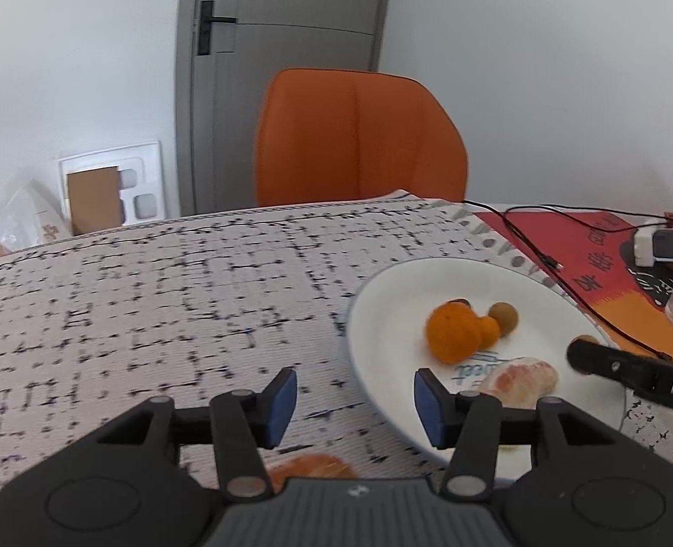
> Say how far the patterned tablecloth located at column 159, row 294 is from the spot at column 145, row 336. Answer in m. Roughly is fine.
0.05
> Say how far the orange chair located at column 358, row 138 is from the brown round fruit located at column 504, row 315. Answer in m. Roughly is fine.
0.56
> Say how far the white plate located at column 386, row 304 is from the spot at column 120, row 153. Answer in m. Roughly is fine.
1.49
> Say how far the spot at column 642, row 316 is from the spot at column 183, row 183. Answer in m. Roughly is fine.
1.62
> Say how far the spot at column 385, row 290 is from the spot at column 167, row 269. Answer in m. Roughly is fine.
0.20
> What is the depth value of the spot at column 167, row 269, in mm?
318
